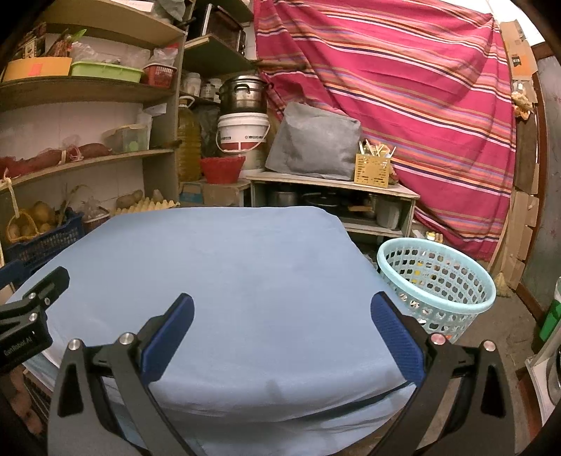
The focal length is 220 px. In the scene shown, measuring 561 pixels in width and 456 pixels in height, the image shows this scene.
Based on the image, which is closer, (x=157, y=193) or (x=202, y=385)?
(x=202, y=385)

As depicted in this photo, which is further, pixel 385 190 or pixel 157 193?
pixel 157 193

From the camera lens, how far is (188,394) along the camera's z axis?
5.38 inches

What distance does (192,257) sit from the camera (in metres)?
0.37

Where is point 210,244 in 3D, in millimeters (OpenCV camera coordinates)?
(-145, 28, 422)

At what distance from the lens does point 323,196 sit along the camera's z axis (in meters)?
1.02

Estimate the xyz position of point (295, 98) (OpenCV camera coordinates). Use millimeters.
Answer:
(83, -808, 1145)

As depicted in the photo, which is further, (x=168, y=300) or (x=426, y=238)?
(x=426, y=238)

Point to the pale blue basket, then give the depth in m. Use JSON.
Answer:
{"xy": [435, 281], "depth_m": 0.399}

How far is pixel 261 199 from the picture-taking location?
3.435 ft

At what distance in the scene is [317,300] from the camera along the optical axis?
269 millimetres

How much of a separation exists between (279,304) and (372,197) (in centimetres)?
90.7

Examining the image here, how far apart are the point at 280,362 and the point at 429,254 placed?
0.41m

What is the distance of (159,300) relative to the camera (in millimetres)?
247

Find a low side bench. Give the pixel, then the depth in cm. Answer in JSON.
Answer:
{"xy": [333, 184], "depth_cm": 84.1}

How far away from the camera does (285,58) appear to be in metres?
1.06

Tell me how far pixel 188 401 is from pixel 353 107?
1.33m

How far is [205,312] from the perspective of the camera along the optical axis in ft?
0.79

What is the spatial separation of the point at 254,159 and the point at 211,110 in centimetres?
46.8
